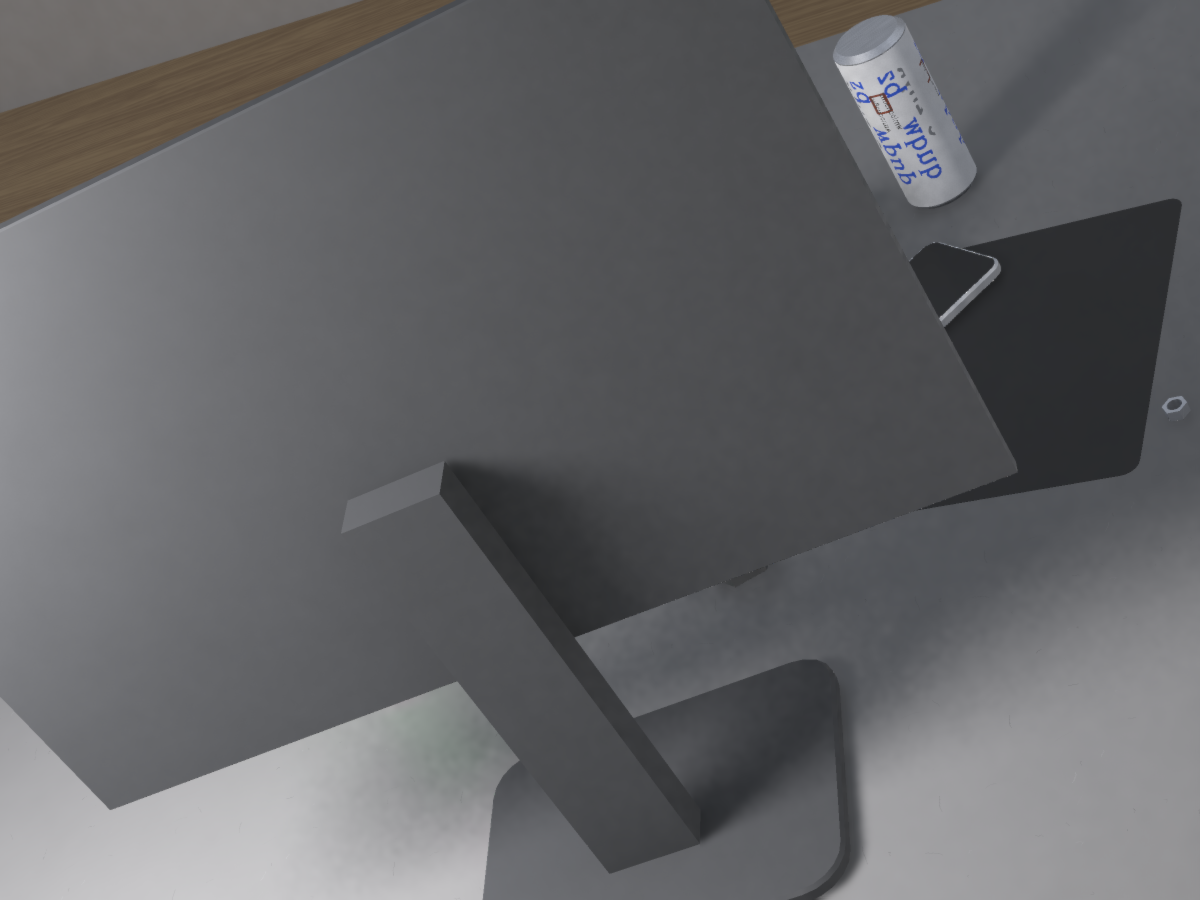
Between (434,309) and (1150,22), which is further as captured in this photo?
(1150,22)

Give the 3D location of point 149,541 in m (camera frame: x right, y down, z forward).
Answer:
(-0.224, 0.045, 1.071)

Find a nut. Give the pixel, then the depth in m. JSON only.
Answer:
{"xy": [1176, 408], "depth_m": 1.234}

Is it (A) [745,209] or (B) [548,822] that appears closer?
(A) [745,209]

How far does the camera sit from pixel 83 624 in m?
1.107

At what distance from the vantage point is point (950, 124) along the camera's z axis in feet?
4.877

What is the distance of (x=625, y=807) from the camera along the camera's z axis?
1.137 meters

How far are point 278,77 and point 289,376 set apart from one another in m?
3.688

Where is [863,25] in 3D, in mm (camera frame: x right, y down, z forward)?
(180, -289, 1470)

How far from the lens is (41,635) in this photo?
111.3 cm

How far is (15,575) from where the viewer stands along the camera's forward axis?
1.088 meters

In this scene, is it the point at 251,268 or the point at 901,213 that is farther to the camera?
the point at 901,213

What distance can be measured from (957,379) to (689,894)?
0.321 metres

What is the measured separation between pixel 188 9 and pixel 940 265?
3.727 m

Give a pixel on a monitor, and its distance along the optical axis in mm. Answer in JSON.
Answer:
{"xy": [473, 427], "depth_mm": 1018}

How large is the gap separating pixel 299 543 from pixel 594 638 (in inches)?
12.70

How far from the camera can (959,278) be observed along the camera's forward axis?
1421 mm

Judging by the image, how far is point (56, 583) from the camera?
1.090 metres

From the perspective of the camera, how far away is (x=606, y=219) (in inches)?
37.18
